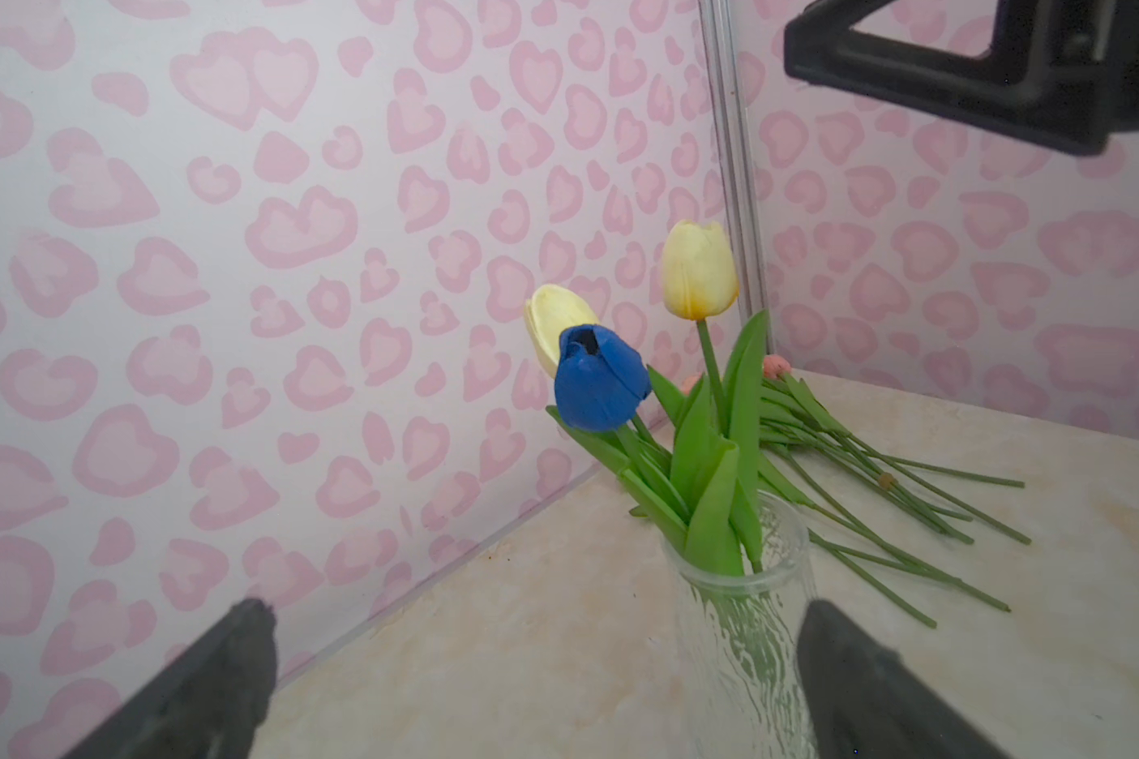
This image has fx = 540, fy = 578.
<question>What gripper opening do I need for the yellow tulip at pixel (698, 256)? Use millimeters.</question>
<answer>34 mm</answer>
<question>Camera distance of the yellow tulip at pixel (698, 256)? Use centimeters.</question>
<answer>24.9 cm</answer>
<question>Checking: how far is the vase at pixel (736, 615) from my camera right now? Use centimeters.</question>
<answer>24.2 cm</answer>
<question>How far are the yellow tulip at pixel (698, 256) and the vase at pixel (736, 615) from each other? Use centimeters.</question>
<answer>15.1 cm</answer>
